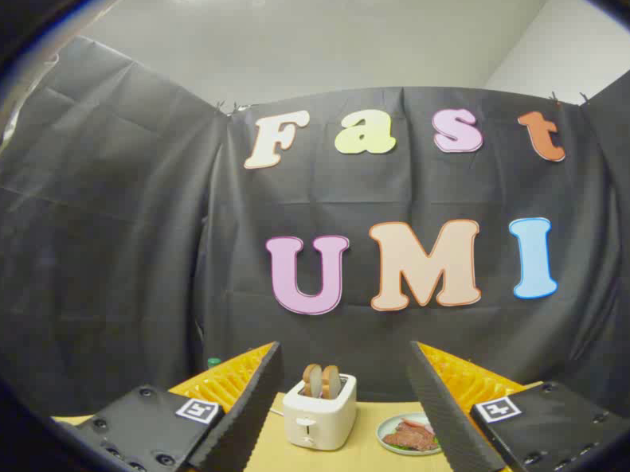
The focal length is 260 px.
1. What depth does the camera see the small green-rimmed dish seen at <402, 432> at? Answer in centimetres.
~41.7 centimetres
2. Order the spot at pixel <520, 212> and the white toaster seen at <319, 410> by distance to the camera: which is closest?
the white toaster seen at <319, 410>
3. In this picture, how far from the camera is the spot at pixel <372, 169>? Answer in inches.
~36.0 inches
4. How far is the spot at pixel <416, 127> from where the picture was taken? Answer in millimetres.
~899 millimetres
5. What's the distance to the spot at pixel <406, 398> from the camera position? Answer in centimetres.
~68.8 centimetres
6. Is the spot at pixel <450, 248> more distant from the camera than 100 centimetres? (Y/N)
N
